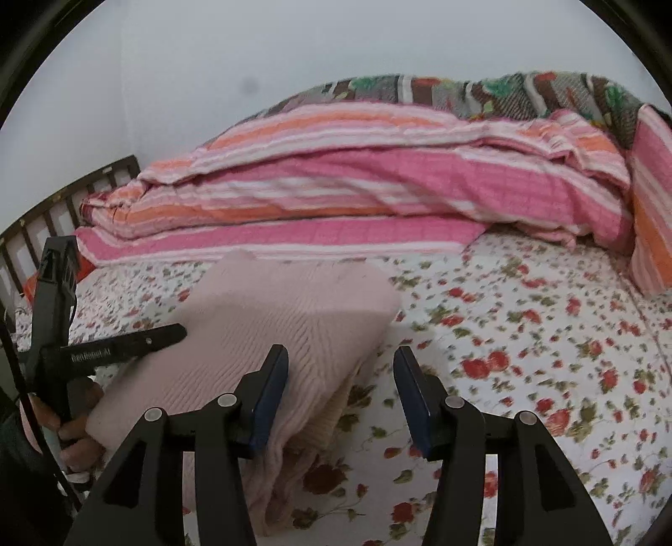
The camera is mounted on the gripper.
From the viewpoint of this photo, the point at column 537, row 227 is 31.1 cm away.
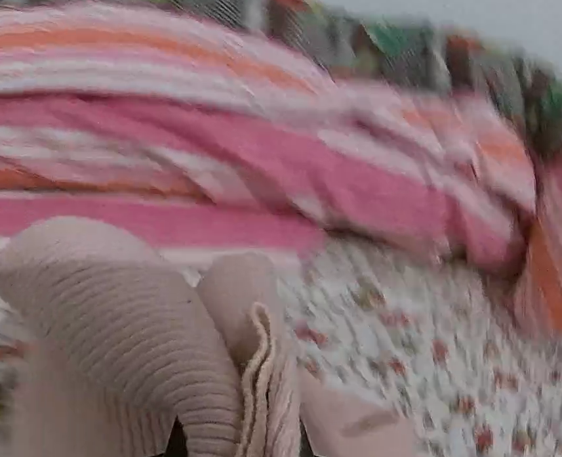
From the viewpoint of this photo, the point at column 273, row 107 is 40.4 cm away.
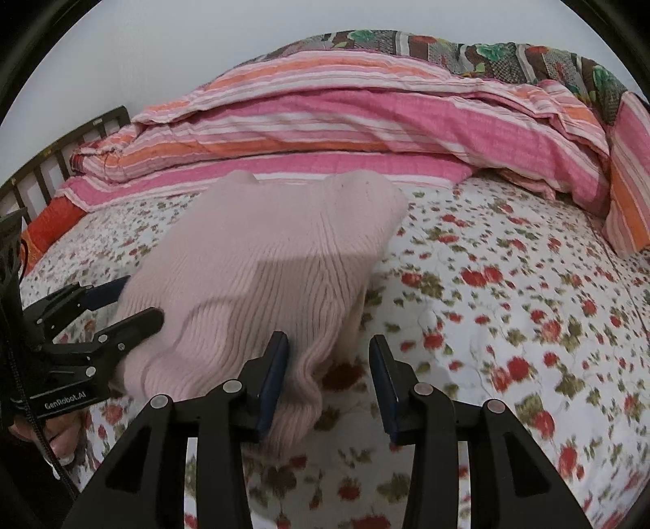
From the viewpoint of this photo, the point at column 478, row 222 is 24.9 cm away.
